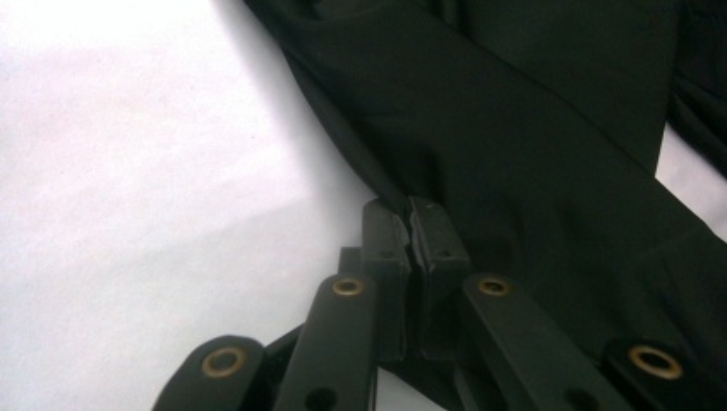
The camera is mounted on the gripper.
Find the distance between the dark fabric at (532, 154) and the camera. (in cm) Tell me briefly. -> 14.7 cm or so.
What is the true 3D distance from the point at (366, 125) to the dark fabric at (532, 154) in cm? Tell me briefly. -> Around 7.5 cm, point to point.
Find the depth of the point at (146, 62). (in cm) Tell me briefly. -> 11.1 cm from the camera.
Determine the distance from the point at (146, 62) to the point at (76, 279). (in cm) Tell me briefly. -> Roughly 6.5 cm in a straight line.
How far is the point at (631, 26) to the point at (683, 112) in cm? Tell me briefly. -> Roughly 5.1 cm.
